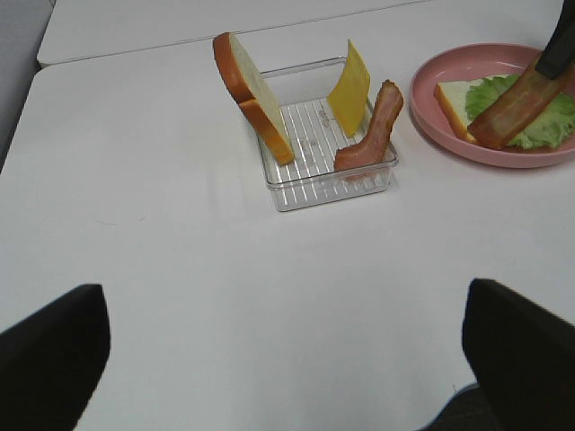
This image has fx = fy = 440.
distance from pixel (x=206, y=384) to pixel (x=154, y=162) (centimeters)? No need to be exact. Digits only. 27
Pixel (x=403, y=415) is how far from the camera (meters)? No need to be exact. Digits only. 0.33
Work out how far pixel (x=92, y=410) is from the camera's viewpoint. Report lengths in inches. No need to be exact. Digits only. 14
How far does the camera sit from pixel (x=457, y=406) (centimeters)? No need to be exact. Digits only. 34
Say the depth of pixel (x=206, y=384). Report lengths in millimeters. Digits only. 355
